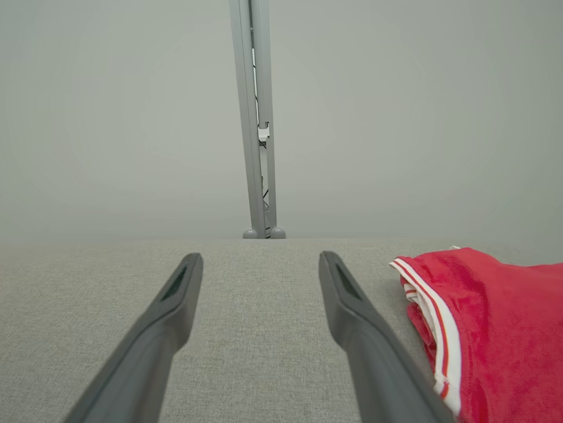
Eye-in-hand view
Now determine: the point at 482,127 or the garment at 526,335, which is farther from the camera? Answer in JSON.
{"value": "point at 482,127"}

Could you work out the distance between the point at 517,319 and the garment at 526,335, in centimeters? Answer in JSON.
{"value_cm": 1.3}

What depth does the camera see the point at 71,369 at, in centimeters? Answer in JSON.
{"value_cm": 22.5}

